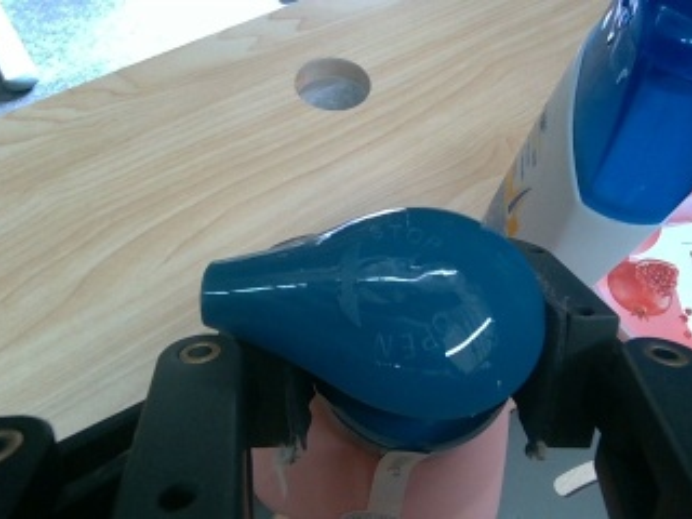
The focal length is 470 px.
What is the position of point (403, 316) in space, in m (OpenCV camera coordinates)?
(0.009, 0.009, 0.073)

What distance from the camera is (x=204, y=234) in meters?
0.25

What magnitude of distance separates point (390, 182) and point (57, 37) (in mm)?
1294

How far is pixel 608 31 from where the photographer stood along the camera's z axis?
100mm

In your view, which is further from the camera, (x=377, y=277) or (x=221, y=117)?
(x=221, y=117)

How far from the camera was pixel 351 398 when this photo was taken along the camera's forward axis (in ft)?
0.28

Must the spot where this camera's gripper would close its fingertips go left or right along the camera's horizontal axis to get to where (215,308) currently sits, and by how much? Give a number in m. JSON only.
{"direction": "left", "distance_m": 0.035}

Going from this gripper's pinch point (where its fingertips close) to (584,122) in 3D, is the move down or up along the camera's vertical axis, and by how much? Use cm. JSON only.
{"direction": "up", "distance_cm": 3.8}

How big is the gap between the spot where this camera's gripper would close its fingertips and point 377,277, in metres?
0.04

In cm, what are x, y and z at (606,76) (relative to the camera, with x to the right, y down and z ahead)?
(5.5, -3.8, 9.6)

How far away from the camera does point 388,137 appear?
0.29 meters

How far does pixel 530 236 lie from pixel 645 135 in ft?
0.14

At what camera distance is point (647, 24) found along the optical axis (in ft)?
0.28

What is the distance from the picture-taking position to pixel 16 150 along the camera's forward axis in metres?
0.27

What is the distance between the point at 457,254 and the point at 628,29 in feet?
0.20

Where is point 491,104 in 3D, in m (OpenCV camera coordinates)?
(0.097, -0.103, 0.308)

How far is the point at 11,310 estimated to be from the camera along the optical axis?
22.5 cm

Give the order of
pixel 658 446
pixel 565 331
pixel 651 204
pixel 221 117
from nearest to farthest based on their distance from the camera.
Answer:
pixel 658 446 < pixel 565 331 < pixel 651 204 < pixel 221 117

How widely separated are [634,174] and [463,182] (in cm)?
18.0

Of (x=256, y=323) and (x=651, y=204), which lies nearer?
(x=256, y=323)

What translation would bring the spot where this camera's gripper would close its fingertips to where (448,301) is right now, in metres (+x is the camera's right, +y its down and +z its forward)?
(0.003, -0.001, -0.040)

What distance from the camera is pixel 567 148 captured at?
0.359 ft

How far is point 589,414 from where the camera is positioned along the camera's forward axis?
79 mm

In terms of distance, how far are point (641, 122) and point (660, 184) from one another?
0.01 metres

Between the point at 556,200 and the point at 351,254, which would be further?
the point at 556,200

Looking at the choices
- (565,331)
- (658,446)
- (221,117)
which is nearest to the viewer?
(658,446)

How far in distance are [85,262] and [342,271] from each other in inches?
8.22
